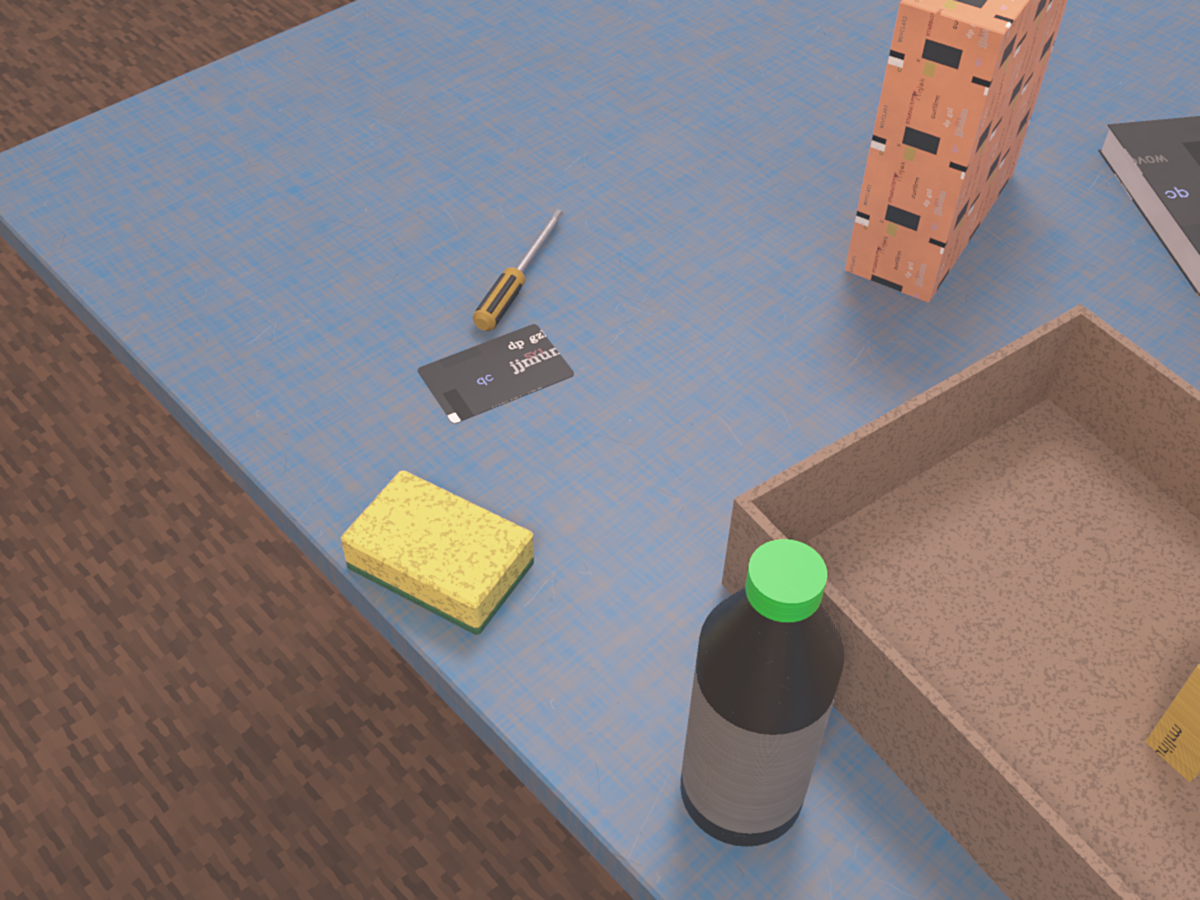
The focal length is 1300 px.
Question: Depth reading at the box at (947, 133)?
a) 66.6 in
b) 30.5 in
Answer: b) 30.5 in

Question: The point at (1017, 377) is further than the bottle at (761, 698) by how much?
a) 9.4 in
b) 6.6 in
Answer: a) 9.4 in

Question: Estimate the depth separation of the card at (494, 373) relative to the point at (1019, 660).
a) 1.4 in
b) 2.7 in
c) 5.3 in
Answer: c) 5.3 in

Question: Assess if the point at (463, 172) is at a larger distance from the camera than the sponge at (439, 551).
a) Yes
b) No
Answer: a) Yes

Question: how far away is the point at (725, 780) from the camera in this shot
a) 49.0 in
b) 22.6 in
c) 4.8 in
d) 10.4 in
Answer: b) 22.6 in

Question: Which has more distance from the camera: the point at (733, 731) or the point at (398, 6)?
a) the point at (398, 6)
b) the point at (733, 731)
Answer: a) the point at (398, 6)

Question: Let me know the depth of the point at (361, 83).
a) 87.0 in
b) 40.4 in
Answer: b) 40.4 in

